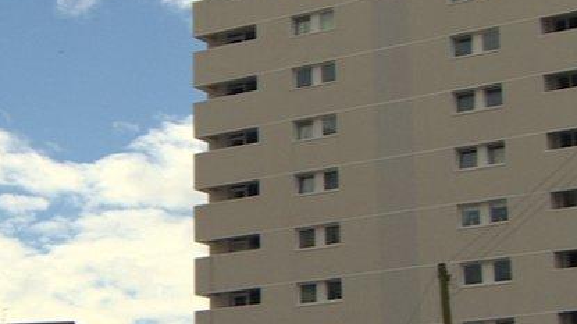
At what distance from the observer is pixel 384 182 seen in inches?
3025

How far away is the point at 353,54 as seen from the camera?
79118 mm

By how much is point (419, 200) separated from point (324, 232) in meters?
5.38

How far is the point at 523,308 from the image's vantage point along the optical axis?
7175 cm

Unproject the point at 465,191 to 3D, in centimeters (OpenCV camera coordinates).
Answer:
(820, 136, 7456)

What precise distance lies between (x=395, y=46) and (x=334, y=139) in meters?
5.50

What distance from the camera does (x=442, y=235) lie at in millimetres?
74787

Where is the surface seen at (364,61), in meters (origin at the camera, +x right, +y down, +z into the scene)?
(3.75, -4.91, 78.69)

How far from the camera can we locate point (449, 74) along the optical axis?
75987 mm

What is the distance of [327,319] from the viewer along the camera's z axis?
254 ft

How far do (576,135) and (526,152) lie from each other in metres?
2.45

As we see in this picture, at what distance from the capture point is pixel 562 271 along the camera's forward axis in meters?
71.2

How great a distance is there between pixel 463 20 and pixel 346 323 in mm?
15455

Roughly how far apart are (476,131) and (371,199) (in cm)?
618

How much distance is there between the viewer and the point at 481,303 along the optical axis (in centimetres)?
7283

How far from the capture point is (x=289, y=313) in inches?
3079

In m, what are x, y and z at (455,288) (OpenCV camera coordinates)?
(7.65, 5.81, 73.67)

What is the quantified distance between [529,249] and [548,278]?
168 centimetres
